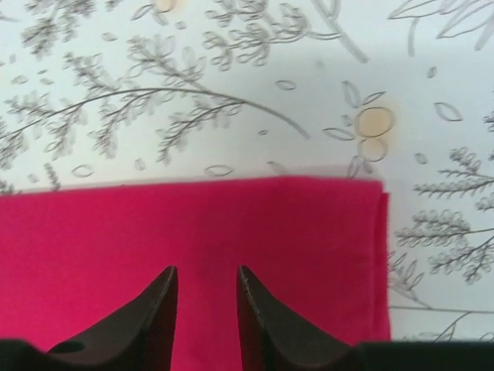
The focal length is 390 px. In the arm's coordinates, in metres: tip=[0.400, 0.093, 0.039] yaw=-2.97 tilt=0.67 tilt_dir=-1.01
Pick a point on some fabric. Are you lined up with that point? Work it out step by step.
Fabric: pixel (34, 267)
Going straight down, the gripper lands at: (224, 252)
Error right in the picture ≈ -0.104 m
Error up in the picture ≈ -0.018 m
Picture right, in the arm's axes = (cos(yaw), sin(yaw)) = (cos(-2.97), sin(-2.97)) = (-0.985, -0.171)
Picture up, in the arm's axes = (-sin(yaw), cos(yaw)) = (0.171, -0.985)
Move = error right × picture right + error up × picture up = -0.104 × (-0.985, -0.171) + (-0.018) × (0.171, -0.985) = (0.099, 0.036) m
New position = tip + move = (0.400, 0.093) + (0.099, 0.036) = (0.499, 0.129) m
Length of the move = √(0.099² + 0.036²) = 0.105 m
Lined up (within 0.02 m)? 0.105 ≥ 0.02, so no
